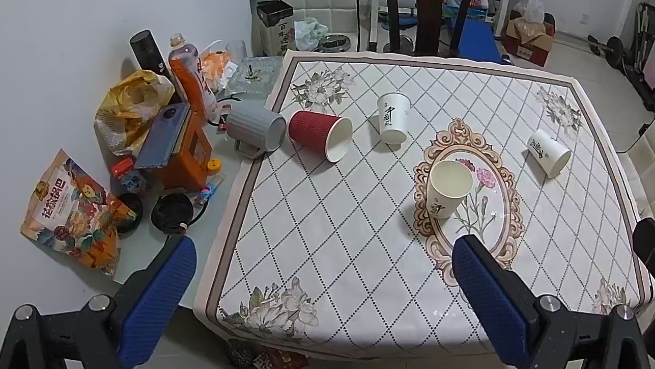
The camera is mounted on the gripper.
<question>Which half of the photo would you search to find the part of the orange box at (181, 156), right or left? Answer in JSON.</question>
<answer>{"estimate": "left"}</answer>
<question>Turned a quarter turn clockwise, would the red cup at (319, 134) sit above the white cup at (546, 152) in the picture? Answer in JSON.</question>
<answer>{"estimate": "yes"}</answer>
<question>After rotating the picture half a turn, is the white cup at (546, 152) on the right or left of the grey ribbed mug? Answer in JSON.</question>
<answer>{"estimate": "left"}</answer>
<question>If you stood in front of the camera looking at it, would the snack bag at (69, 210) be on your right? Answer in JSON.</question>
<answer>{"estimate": "yes"}</answer>
